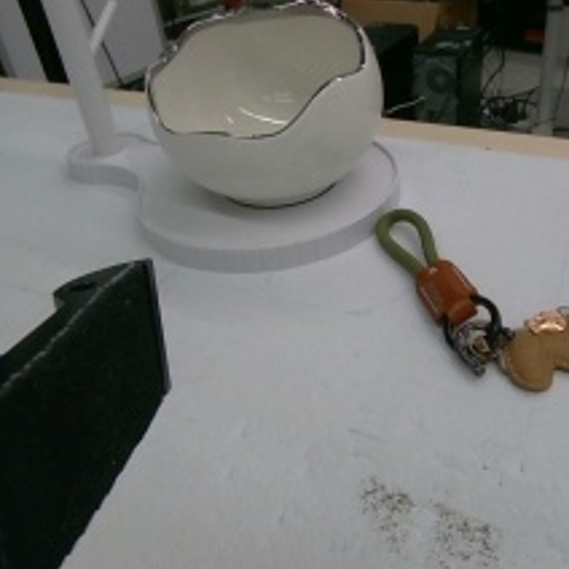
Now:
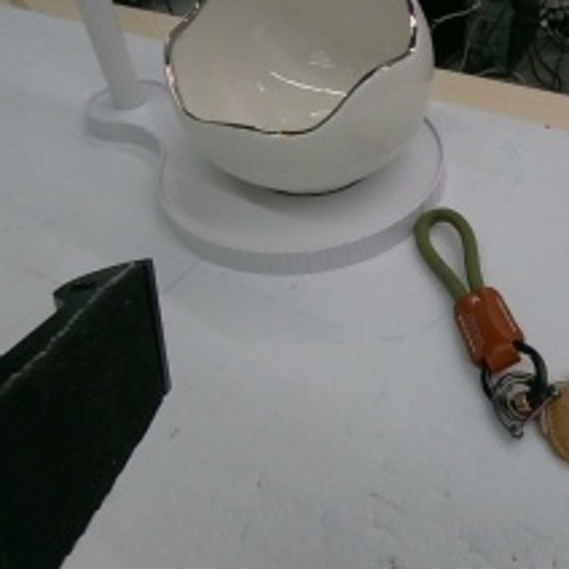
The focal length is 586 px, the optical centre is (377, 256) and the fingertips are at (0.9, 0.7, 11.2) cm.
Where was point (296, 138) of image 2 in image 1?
[265, 140]
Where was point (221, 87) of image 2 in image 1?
[196, 120]
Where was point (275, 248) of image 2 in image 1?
[250, 246]
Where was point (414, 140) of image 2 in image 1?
[369, 158]
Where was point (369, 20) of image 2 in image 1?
[322, 58]
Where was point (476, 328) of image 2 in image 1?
[436, 291]
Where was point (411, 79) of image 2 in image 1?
[363, 93]
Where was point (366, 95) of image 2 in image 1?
[324, 102]
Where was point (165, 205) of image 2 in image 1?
[145, 222]
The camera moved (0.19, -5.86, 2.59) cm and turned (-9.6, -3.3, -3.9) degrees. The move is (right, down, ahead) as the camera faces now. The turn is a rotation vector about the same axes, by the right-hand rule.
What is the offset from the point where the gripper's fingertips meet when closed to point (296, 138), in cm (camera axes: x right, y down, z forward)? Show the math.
Match in image 1: (265, 140)
Lens distortion: small
With the camera's turn undone = (265, 140) rotated by (9.6, 3.3, 3.9) degrees = (307, 28)
Disparity in y = 28 - 138 = -110 px
Pixels from centre = 28 - 256 = -228 px
Depth = (focal length * move down - pixels from centre * move ahead) / disparity = (586 * (-5.86) - (-228) * 2.59) / (-110) = (-3433.96 - (-590.52)) / (-110) = -2843.44 / (-110) = 25.8 cm
Right of the camera = (x - centre x) * depth / focal length = (296 - 377) * 25.8 / 586 = -3.6 cm
Down from the camera = (y - centre y) * depth / focal length = (138 - 256) * 25.8 / 586 = -5.2 cm
From the fingertips = (right, down, depth) - fingertips = (-3.6, -5.2, 25.8) - (0.9, 0.7, 11.2) = (-4.5, -5.9, 14.6) cm
Would the fingertips close on that exact spot? no
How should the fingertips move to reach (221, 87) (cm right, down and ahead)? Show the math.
Match in image 1: (196, 120)
Lens distortion: small
With the camera's turn undone = (196, 120) rotated by (9.6, 3.3, 3.9) degrees = (237, 3)
Disparity in y = 3 - 87 = -84 px
Pixels from centre = 3 - 256 = -253 px
Depth = (focal length * move down - pixels from centre * move ahead) / disparity = (586 * (-5.86) - (-253) * 2.59) / (-84) = (-3433.96 - (-655.27)) / (-84) = -2778.69 / (-84) = 33.1 cm
Right of the camera = (x - centre x) * depth / focal length = (221 - 377) * 33.1 / 586 = -8.8 cm
Down from the camera = (y - centre y) * depth / focal length = (87 - 256) * 33.1 / 586 = -9.5 cm
From the fingertips = (right, down, depth) - fingertips = (-8.8, -9.5, 33.1) - (0.9, 0.7, 11.2) = (-9.7, -10.2, 21.9) cm
Would the fingertips close on that exact spot? no
